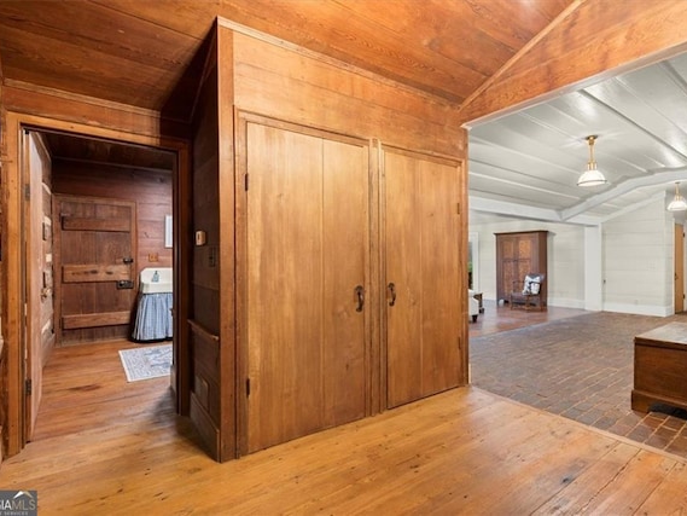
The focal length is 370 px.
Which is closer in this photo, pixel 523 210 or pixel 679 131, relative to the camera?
pixel 679 131

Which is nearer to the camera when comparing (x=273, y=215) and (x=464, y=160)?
(x=273, y=215)

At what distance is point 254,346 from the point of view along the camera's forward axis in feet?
7.08

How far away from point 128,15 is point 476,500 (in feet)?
9.66

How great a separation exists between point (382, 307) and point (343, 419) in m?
0.80

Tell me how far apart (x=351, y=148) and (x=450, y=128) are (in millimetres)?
1096

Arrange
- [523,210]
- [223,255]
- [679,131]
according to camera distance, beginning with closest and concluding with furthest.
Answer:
[223,255] < [679,131] < [523,210]

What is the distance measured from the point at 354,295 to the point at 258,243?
2.48ft

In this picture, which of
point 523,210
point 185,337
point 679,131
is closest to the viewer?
point 185,337

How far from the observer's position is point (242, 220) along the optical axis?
210 centimetres

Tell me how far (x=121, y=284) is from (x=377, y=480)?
468cm

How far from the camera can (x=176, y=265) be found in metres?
2.79

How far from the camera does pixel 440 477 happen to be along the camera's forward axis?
1.88 meters

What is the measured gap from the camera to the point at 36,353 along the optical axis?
8.76 ft

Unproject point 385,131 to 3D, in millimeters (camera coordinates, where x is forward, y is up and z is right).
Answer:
(2710, 931, 311)

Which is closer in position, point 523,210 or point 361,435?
point 361,435

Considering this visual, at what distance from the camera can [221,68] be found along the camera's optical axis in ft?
6.70

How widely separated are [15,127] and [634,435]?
14.1 ft

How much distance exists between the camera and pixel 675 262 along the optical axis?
26.9 ft

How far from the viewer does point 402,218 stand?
279 centimetres

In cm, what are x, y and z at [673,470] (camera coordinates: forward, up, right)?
(192, -111, 172)

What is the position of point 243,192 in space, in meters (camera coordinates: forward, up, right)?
(2.11, 0.37, -0.57)

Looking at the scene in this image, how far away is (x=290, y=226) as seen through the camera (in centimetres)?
228
